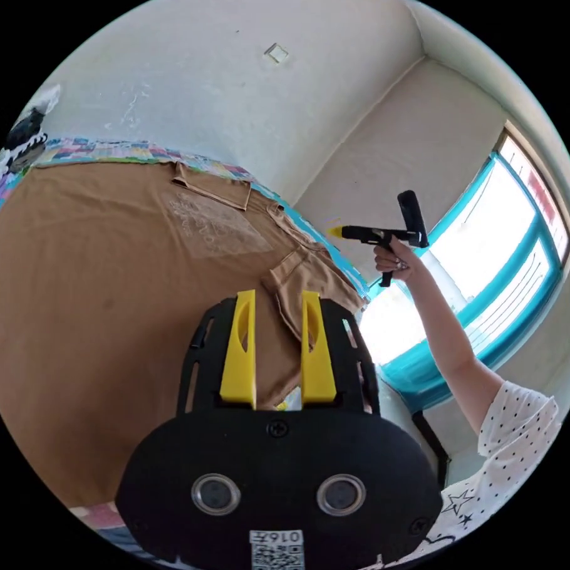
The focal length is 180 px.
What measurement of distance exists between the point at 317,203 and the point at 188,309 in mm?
1606

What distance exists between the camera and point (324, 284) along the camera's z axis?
0.409m

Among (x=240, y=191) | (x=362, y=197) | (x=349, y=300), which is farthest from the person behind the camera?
(x=362, y=197)

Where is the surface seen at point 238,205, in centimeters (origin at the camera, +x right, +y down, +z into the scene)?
(-12.6, -22.0, 44.6)

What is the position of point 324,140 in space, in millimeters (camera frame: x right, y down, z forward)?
(328, -1178, 1133)

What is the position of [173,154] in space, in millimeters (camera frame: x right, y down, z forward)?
(-461, -546, 521)

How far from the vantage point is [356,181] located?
129.2 centimetres

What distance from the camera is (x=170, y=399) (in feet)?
0.356

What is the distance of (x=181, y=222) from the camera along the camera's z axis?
10.41 inches

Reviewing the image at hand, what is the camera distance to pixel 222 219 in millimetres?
342

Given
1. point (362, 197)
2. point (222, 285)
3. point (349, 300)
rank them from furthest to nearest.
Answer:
point (362, 197), point (349, 300), point (222, 285)

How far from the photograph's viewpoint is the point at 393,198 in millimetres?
1168

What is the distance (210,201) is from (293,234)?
0.834 feet

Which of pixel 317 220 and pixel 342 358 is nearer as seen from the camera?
pixel 342 358

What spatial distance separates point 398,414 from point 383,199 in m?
2.226

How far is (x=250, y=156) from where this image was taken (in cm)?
91.4

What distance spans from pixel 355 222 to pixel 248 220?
1.251 m

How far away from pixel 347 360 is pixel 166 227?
299 millimetres

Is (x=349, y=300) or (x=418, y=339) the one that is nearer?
(x=349, y=300)

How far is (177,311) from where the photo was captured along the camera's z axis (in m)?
0.167

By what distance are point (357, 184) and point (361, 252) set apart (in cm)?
59.8

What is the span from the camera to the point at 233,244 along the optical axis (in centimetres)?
30.8

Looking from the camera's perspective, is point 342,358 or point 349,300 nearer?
point 342,358
